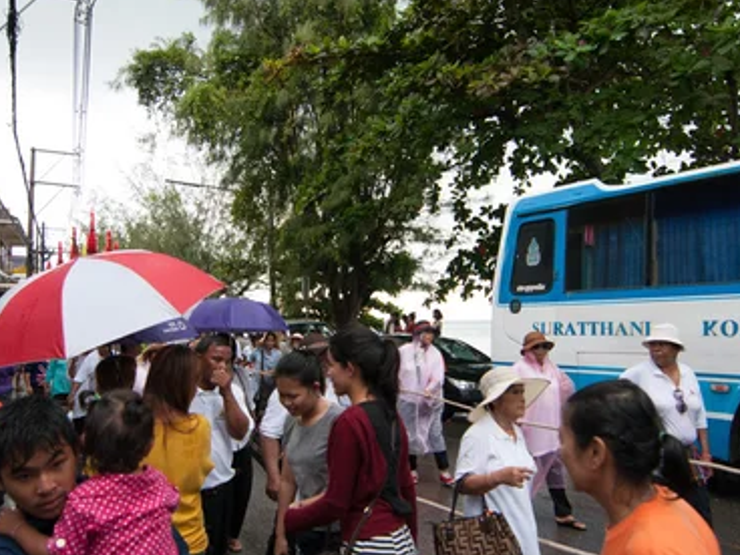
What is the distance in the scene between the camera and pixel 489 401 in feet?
10.5

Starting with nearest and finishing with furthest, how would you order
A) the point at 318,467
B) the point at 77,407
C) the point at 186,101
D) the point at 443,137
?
the point at 318,467
the point at 77,407
the point at 443,137
the point at 186,101

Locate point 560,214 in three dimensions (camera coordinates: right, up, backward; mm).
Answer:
(2202, 733, -8214)

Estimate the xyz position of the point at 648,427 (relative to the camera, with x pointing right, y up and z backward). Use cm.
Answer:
(61, -33, -155)

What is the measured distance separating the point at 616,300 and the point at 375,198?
1099 centimetres

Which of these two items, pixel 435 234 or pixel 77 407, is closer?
pixel 77 407

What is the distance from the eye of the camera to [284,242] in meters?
18.3

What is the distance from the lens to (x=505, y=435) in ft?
10.4

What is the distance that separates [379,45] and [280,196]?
9292 millimetres

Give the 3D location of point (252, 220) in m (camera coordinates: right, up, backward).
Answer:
(-3.63, 1.75, -21.18)

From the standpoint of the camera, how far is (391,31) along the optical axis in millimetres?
11082

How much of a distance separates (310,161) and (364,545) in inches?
655

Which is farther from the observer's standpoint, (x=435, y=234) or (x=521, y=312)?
(x=435, y=234)

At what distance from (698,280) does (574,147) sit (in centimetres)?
336

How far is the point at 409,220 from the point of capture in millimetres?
19125

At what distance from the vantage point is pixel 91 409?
2124 mm

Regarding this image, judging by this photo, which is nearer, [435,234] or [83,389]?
[83,389]

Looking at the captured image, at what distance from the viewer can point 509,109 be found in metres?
10.1

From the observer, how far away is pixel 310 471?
9.94 feet

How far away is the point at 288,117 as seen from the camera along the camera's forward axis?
18892 mm

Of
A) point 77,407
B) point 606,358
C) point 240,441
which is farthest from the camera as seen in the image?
point 606,358

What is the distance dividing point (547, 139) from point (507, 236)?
5.21 feet

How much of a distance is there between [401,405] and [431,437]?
1.74 ft
